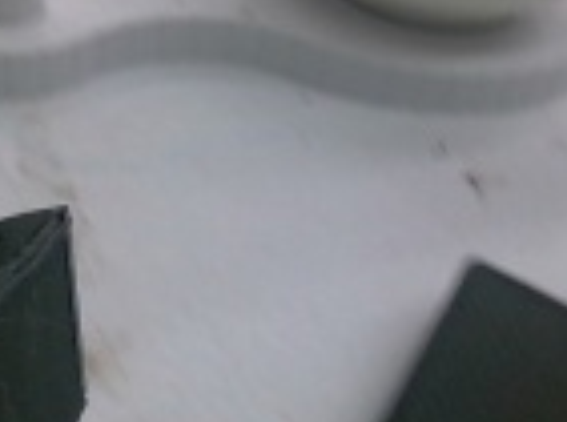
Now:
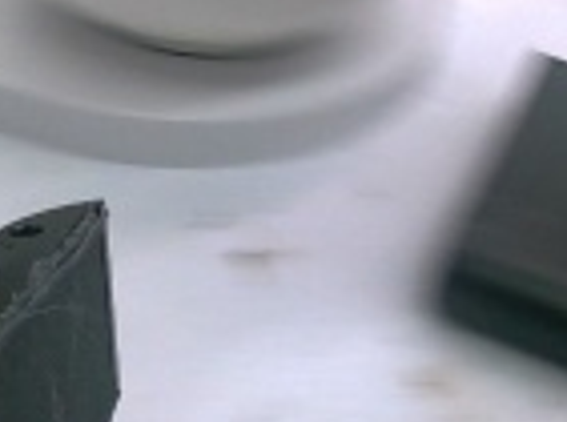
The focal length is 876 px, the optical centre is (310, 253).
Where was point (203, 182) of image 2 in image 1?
[423, 125]
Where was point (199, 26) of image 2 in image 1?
out of view
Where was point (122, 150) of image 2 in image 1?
[361, 94]
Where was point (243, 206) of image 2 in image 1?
[457, 146]
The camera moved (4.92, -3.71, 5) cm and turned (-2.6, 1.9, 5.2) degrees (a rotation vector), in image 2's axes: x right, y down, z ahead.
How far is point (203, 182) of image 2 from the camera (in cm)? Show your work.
Same point in image 1: (423, 125)
Lens distortion: small
Without the rotation = (423, 125) rotated by (2.6, -1.9, -5.2) degrees = (380, 76)
Shift in x = 380 − 203 = 177 px
Pixels from centre = 380 − 310 = 70 px
Depth = (focal length × move right − pixels from centre × move ahead) / shift = (876 × 4.92 − 70 × 5) / 177 = (4309.92 − 350) / 177 = 3959.92 / 177 = 22.4 cm
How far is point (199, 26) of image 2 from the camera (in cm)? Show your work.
Same point in image 1: out of view, so can't triangulate
Depth ≈ 20.9 cm
